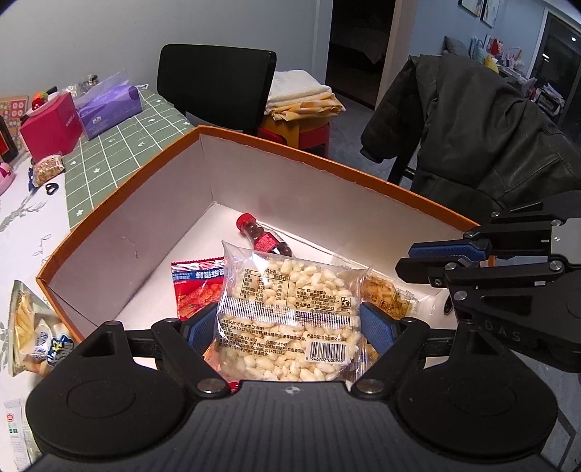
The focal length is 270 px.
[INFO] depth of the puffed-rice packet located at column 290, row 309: 13.5 cm
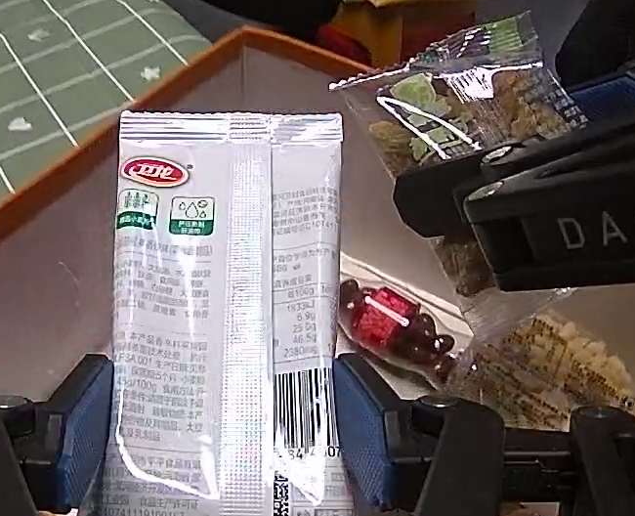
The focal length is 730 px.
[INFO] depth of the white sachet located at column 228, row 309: 15.2 cm
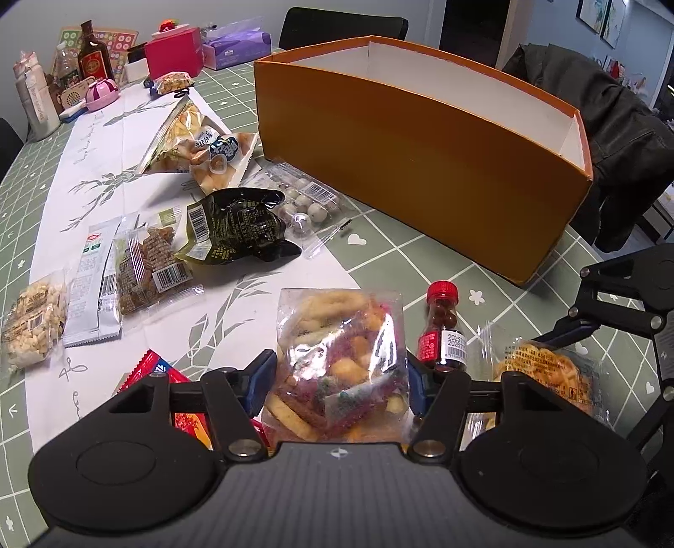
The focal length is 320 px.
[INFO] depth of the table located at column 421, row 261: 24.1 cm
